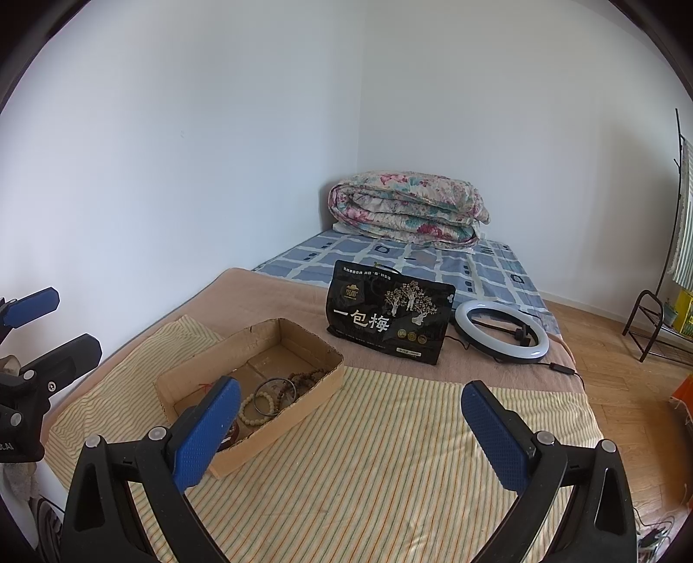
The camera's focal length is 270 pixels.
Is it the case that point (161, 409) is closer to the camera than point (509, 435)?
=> Nope.
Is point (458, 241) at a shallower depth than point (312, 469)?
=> Nope.
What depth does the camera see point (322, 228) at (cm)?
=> 132.5
